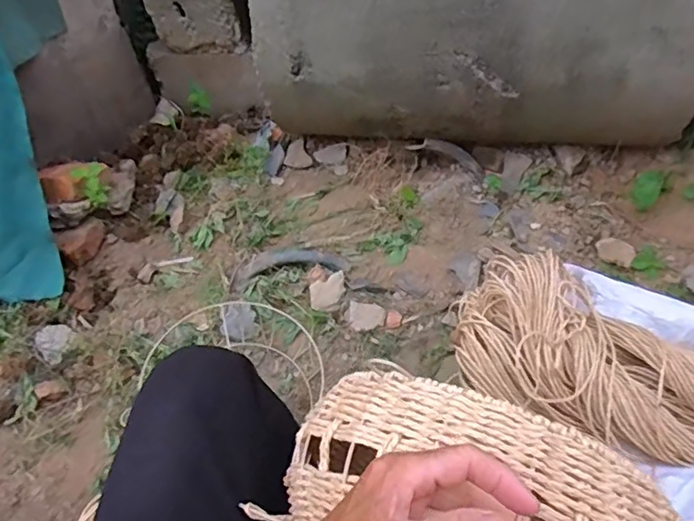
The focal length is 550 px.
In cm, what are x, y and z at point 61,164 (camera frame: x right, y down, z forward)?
(-63.1, -21.2, 123.7)

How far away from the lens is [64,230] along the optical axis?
1.218 metres

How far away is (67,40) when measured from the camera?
123.2cm

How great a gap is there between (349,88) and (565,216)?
21.11 inches

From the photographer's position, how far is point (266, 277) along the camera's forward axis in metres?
1.119

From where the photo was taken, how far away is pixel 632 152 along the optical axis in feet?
4.196

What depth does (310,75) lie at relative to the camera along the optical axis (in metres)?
1.147

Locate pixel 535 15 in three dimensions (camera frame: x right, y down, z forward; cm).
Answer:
(34.2, -44.3, 99.3)

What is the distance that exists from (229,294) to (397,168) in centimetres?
49.3

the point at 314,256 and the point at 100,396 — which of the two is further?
the point at 314,256

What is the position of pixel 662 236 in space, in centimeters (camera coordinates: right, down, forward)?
(69.6, -5.3, 120.1)

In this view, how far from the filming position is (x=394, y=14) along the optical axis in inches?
41.17

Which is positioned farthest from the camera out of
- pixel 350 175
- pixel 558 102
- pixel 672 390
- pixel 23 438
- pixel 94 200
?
pixel 350 175

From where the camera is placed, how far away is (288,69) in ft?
3.718

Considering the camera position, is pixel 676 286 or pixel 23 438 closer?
pixel 23 438

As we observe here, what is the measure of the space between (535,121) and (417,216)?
31.8 cm

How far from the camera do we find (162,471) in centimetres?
45.5

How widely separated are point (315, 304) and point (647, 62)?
76.0cm

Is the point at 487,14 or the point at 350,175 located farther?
the point at 350,175

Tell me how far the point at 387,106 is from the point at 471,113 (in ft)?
0.567

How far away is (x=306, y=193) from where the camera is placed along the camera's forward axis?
1333 mm

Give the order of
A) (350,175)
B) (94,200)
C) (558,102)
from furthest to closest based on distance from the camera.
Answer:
1. (350,175)
2. (94,200)
3. (558,102)

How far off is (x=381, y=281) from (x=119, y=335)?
52.3 cm
